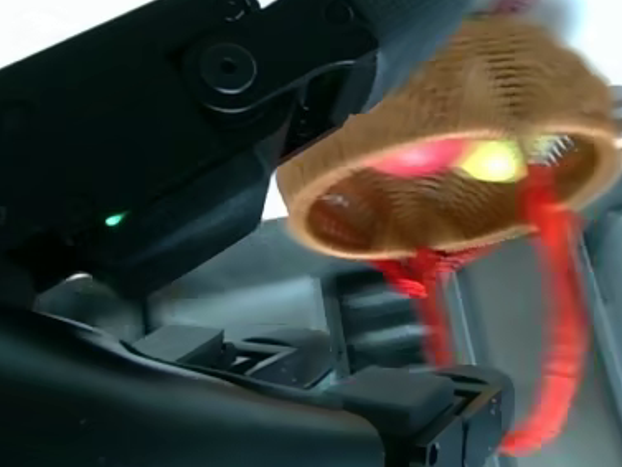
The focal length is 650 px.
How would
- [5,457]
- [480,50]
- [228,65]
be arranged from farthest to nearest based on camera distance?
[480,50]
[228,65]
[5,457]

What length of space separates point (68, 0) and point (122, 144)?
0.842ft

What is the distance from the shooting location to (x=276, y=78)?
0.084m

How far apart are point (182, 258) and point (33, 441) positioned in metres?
0.037

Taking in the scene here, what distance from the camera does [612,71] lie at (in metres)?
0.437

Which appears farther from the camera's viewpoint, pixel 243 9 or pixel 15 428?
pixel 243 9

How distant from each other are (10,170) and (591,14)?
375mm

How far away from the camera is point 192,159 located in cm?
8.0

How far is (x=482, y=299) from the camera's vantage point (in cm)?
327.0

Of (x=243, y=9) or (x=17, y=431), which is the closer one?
(x=17, y=431)

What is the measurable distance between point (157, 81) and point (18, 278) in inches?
1.09

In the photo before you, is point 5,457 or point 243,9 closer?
point 5,457

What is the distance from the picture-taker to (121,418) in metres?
0.061

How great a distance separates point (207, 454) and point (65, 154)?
3.7cm

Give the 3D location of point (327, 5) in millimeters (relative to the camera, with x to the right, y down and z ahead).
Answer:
(2, -30, 88)

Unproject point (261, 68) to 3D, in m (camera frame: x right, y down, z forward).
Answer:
(-0.006, -0.021, 0.083)

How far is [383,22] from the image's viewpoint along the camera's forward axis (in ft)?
0.297

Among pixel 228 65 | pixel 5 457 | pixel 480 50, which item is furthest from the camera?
pixel 480 50

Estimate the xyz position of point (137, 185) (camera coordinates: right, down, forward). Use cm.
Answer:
(-2.0, -0.5, 7.8)

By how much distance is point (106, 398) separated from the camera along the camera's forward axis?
6.2cm

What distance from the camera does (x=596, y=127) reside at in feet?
0.969

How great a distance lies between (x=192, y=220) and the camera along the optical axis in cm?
8.5
